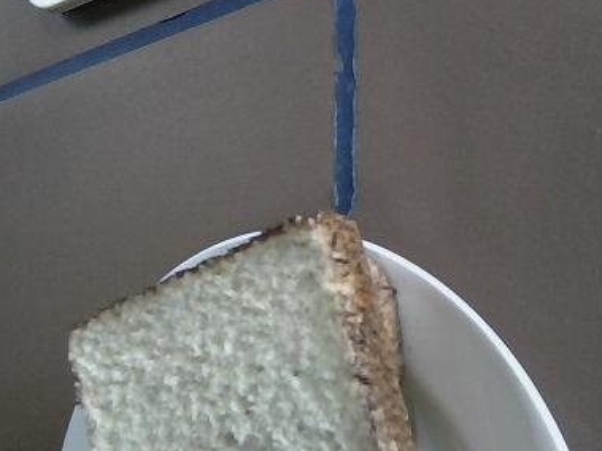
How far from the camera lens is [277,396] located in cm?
19.9

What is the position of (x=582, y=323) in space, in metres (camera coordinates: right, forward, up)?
(0.082, 0.213, -0.028)

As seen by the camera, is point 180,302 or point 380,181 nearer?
point 180,302

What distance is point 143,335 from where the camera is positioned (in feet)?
0.738

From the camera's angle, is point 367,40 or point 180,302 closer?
point 180,302

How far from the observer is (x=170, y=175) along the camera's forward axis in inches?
12.91

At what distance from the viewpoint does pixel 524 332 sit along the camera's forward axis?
22.1 cm

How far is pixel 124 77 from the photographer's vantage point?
1.170 ft

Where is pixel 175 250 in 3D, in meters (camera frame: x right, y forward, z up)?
(-0.054, 0.318, -0.011)

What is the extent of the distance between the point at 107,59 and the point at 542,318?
0.252m

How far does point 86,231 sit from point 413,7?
0.187 metres

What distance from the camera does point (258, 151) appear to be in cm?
30.0

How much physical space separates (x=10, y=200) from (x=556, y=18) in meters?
0.291

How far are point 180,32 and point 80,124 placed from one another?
0.075m

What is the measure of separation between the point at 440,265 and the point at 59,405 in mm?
202

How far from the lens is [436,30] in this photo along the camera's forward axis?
25.9 centimetres

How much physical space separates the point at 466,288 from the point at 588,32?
8.9 centimetres

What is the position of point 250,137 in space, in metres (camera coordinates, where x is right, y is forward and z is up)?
(-0.021, 0.304, 0.037)

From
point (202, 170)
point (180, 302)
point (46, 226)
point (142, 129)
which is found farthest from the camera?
point (46, 226)

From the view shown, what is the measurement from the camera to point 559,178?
8.82 inches

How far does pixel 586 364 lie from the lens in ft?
0.689

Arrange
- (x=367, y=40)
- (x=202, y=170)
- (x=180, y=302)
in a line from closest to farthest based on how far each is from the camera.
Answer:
(x=180, y=302) → (x=367, y=40) → (x=202, y=170)

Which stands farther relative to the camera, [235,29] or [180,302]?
[235,29]
